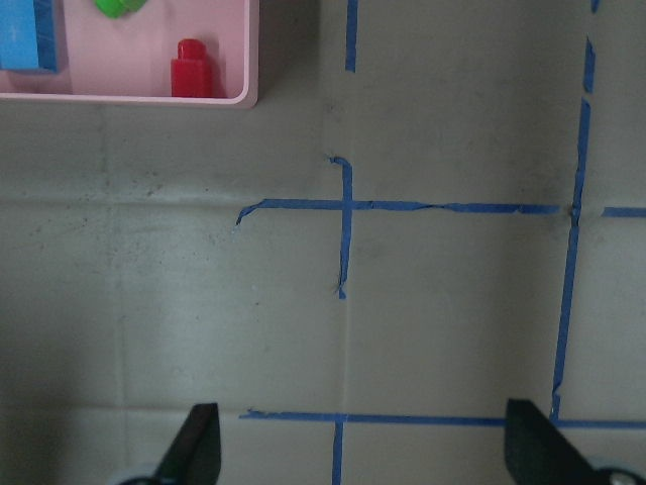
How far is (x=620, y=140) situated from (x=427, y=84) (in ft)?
0.676

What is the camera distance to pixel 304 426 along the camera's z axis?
20.99 inches

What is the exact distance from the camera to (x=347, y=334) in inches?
20.29

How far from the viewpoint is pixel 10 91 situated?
1.574ft

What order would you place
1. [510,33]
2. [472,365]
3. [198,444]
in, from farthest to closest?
[472,365], [510,33], [198,444]

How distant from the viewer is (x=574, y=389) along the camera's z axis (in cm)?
52.0

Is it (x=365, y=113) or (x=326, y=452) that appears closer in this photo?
(x=365, y=113)

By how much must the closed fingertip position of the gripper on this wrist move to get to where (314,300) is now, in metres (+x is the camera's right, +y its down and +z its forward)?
(-0.023, 0.005, 0.350)

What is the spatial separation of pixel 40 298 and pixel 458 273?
0.457 meters

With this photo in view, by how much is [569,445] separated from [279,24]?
0.453 meters

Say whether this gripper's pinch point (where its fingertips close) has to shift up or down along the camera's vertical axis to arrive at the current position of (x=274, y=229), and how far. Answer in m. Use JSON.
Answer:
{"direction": "up", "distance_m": 0.071}

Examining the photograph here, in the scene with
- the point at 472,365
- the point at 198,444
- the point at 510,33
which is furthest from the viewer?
the point at 472,365

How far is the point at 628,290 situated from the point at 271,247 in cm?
38.6

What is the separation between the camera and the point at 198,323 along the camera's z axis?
0.517 m

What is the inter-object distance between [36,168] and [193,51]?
0.212 meters

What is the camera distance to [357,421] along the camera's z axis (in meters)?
0.531

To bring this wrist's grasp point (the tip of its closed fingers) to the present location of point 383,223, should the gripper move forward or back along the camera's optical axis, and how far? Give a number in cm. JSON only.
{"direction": "forward", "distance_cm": 33.6}

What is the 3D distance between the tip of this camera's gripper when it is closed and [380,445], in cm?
41.6

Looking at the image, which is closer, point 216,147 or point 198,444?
point 198,444

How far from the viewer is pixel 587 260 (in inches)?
19.57

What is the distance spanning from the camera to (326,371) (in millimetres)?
522

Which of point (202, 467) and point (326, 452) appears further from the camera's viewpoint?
point (326, 452)

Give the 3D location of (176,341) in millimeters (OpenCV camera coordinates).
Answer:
(-165, 109, 520)

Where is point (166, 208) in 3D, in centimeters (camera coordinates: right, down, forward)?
(-16.8, -3.6, 49.7)

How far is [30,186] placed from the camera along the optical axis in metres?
0.496

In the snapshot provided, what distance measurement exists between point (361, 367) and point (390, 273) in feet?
0.362

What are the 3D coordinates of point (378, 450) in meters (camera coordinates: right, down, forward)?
(0.060, 0.237, 0.536)
